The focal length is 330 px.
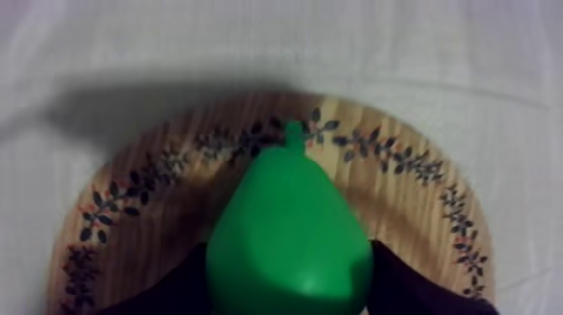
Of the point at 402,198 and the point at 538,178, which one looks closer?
the point at 402,198

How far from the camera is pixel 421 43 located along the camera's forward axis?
21.2 centimetres

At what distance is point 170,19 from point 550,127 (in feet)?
1.149

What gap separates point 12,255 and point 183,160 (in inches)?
5.72

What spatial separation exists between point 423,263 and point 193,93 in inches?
7.23

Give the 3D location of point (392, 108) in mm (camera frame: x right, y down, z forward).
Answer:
(74, -35, 205)

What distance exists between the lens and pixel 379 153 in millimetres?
187

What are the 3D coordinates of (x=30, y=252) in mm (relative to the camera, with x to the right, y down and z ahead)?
(-166, 61, 160)

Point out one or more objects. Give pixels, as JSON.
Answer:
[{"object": "smooth green toy pear", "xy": [289, 235]}]

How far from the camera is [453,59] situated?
0.714 ft

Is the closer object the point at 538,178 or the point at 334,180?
the point at 334,180

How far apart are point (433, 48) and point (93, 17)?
0.243m

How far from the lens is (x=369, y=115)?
0.606 feet

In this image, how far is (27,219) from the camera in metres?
0.161

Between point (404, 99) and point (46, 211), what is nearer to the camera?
point (46, 211)

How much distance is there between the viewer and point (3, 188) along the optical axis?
0.157m

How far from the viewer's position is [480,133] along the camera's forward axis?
0.220 m

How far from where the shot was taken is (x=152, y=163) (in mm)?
169
